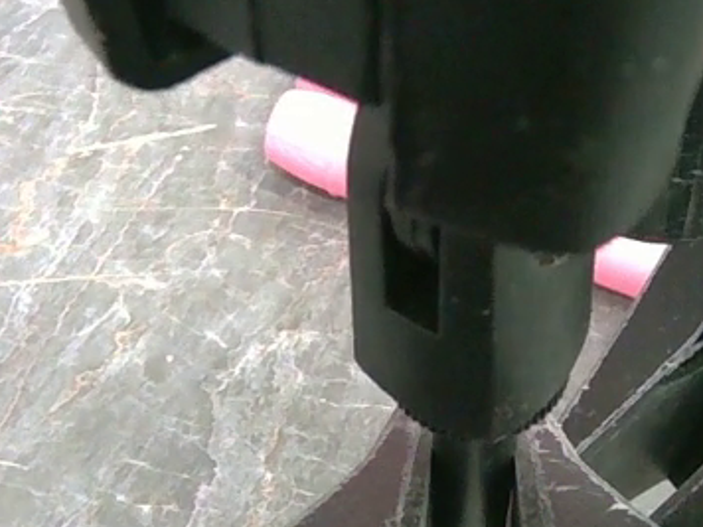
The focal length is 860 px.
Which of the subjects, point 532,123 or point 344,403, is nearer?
point 532,123

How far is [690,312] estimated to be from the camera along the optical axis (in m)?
0.167

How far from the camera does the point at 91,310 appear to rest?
1.264ft

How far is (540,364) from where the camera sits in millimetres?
86

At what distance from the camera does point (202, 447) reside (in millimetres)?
350

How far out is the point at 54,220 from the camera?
41.4 cm

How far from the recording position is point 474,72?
0.047m

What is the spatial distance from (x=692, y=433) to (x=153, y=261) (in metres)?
0.270

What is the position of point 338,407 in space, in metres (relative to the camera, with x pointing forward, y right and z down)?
(0.362, -0.004, 0.061)

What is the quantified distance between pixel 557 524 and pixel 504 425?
12mm

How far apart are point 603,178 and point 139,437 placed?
0.326 m

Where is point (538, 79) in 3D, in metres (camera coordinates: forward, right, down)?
(0.046, 0.010, -0.010)

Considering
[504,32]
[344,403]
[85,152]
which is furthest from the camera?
[85,152]

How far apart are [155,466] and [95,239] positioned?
4.58 inches

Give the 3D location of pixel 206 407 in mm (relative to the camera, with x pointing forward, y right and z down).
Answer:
(359, -57, 59)

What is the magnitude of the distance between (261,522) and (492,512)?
0.235m

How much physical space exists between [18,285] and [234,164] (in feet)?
0.371

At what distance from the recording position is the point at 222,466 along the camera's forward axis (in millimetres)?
344

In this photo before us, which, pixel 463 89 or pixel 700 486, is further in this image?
pixel 700 486

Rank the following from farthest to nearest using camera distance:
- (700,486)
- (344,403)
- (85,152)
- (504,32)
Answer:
1. (85,152)
2. (344,403)
3. (700,486)
4. (504,32)

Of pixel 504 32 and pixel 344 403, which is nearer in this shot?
pixel 504 32

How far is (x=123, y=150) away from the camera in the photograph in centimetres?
44.2

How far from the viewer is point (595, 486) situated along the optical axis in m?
0.096
